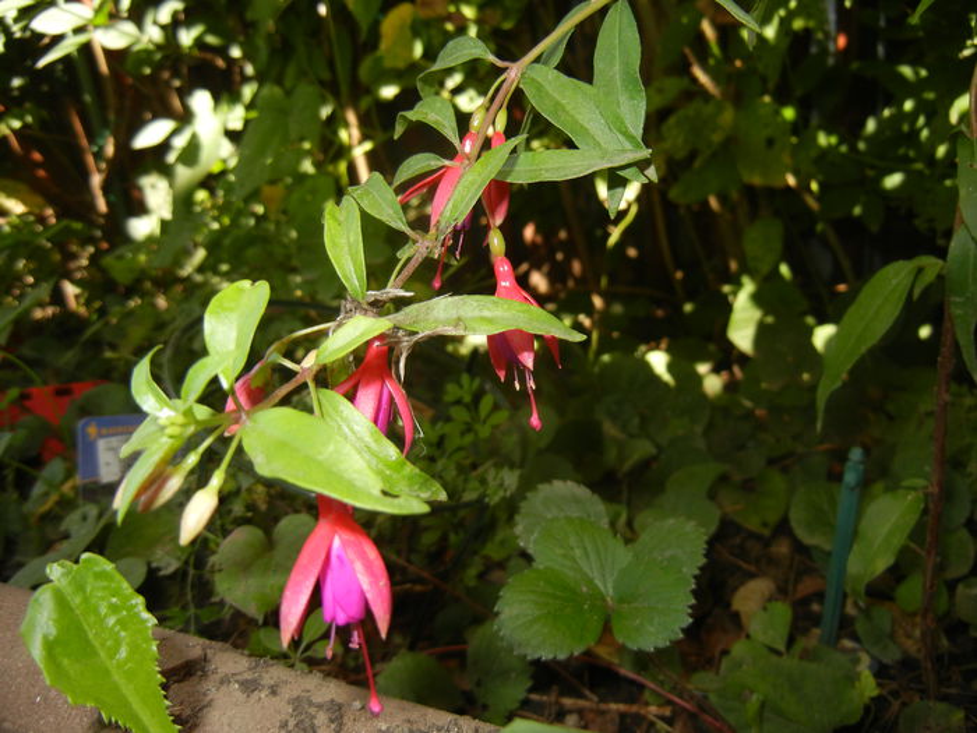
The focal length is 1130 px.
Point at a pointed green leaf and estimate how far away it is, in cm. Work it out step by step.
Position in the image: (328, 458)
Endpoints: (244, 425), (426, 504)
Span in the image = √((426 − 244)² + (504 − 425)²) = 198 px
Actual span ≈ 4.7 cm
Distance from the camera = focal length × actual span / span in the image = 1130 × 4.7 / 198 = 26.8 cm
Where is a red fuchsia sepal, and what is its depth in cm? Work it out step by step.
Position in the image: (380, 391)
Endpoints: (367, 344), (406, 453)
Span in the image = √((406 − 367)² + (453 − 344)²) = 116 px
Actual span ≈ 3.4 cm
Distance from the camera = focal length × actual span / span in the image = 1130 × 3.4 / 116 = 33.1 cm
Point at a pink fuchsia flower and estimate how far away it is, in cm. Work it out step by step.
Position in the image: (338, 582)
Endpoints: (321, 496), (374, 714)
Span in the image = √((374 − 321)² + (714 − 496)²) = 224 px
Actual span ≈ 6.4 cm
Distance from the camera = focal length × actual span / span in the image = 1130 × 6.4 / 224 = 32.3 cm
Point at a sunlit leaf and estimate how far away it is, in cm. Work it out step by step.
Position in the image: (480, 317)
Endpoints: (388, 316), (585, 337)
Span in the image = √((585 − 388)² + (337 − 316)²) = 198 px
Actual span ≈ 5.2 cm
Distance from the camera = focal length × actual span / span in the image = 1130 × 5.2 / 198 = 29.7 cm
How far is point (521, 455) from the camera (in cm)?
74.3
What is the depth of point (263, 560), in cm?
58.2
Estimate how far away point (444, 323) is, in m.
0.30
